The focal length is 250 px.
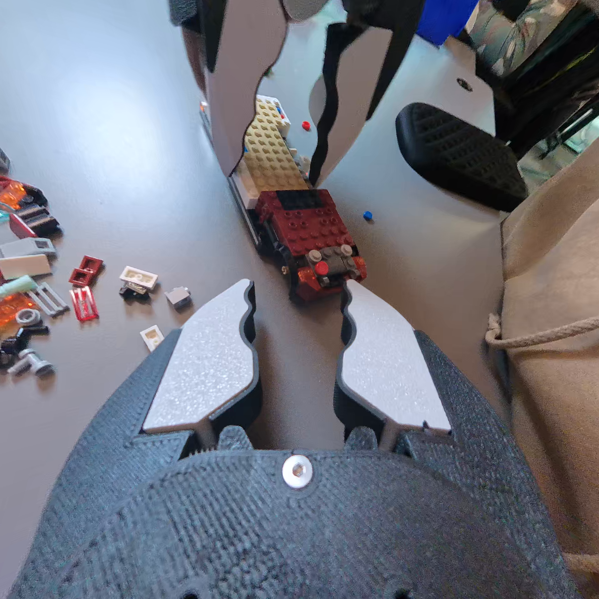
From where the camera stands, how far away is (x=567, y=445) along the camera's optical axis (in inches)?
5.67

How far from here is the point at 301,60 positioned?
294mm

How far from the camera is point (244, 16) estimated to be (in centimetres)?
10.7

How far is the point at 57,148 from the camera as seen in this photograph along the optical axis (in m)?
0.155

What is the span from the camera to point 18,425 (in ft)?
0.337

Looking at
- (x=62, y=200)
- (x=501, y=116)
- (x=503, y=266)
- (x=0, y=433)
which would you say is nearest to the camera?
(x=0, y=433)

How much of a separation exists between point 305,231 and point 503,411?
0.196 m

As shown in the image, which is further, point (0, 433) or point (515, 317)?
point (515, 317)

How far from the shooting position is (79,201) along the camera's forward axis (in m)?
0.147

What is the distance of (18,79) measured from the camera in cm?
16.5

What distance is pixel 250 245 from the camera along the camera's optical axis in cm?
17.3

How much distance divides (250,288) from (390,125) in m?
0.302

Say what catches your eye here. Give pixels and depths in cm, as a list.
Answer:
- dark red cab (304,226): 15.8 cm
- grey table (129,129): 17.8 cm
- tan studded bed (275,152): 18.4 cm
- blue stud (367,215): 21.9 cm
- red stud (305,125): 24.1 cm
- black armrest (460,155): 28.5 cm

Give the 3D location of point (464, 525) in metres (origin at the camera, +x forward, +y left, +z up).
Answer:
(0.043, -0.028, -0.039)

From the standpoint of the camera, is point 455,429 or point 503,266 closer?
point 455,429

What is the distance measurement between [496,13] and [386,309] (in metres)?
0.938

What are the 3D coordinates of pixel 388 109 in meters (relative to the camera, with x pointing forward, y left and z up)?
(0.315, -0.112, 0.238)

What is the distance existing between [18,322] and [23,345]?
0.011m
